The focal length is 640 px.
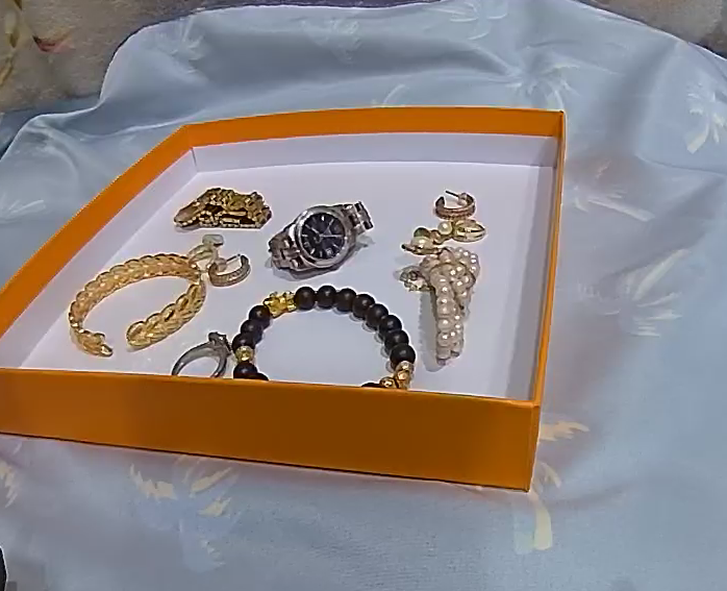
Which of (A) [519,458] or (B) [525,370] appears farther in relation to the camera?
(B) [525,370]

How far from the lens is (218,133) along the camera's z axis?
1.155 feet

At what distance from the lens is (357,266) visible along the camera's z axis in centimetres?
25.4

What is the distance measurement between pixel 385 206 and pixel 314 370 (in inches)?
4.34

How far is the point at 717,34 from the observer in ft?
1.249

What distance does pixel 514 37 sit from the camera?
0.364m

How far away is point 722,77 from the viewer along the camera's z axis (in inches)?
12.23

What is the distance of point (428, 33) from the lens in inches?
14.60

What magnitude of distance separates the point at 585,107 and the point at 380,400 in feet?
0.792

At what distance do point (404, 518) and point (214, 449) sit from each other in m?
0.058

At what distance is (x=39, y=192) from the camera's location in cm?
39.2

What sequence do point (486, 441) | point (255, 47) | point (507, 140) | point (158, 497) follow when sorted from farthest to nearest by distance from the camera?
1. point (255, 47)
2. point (507, 140)
3. point (158, 497)
4. point (486, 441)

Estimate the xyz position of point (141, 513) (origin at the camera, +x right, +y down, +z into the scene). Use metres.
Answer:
(-0.064, 0.056, 0.165)

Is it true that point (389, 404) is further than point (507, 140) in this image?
No

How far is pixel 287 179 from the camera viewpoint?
0.332m

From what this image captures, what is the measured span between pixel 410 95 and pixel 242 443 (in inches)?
10.11

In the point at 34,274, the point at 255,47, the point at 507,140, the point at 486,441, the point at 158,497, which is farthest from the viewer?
the point at 255,47

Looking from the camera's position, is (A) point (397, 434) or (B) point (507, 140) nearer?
(A) point (397, 434)

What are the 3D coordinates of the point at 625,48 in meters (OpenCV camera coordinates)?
(0.139, -0.150, 0.333)

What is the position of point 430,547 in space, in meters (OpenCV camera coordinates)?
(0.015, 0.059, 0.143)

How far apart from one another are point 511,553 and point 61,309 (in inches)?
8.60

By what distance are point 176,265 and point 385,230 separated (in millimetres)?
90

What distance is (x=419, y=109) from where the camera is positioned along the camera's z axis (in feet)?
1.041
